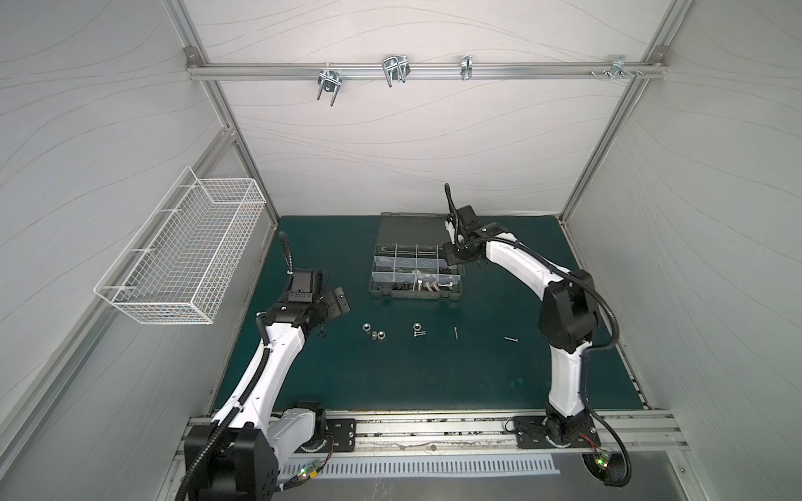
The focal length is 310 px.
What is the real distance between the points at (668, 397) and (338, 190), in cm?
119.4
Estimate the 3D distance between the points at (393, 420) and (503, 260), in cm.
49.8
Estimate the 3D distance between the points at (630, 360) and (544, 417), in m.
0.374
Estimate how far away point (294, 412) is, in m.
0.628
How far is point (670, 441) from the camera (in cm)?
74.8
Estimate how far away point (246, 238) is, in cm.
73.8
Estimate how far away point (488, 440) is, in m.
0.748
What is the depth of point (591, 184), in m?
1.131
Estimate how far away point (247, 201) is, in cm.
74.4
